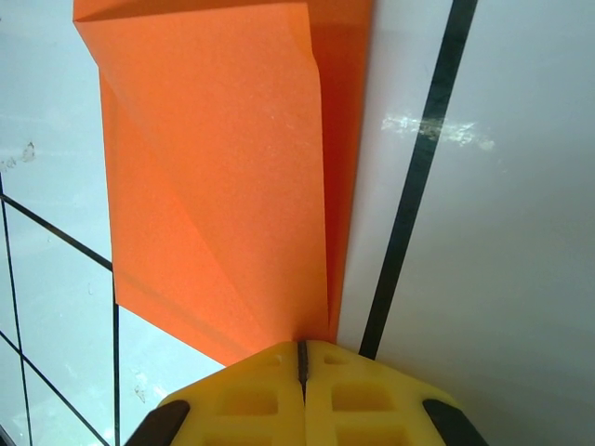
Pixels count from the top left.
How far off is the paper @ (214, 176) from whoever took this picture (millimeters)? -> 94 mm
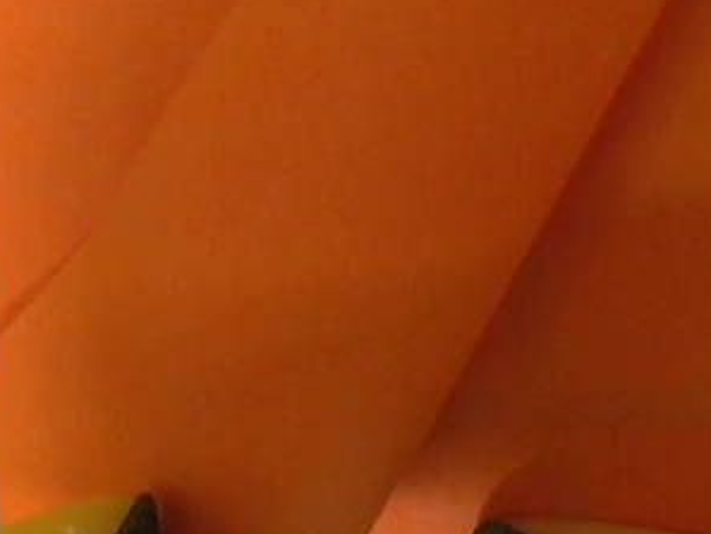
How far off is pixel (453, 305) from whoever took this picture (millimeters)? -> 76 mm
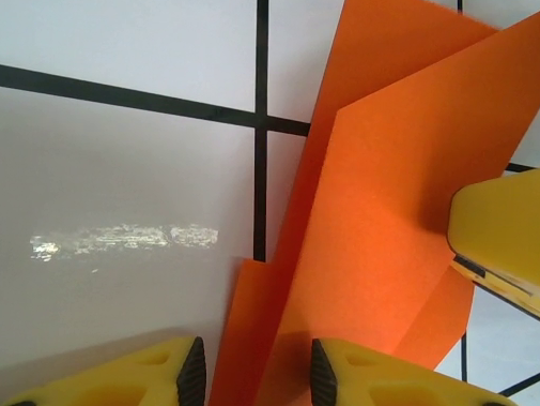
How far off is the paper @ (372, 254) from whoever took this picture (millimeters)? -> 101 mm
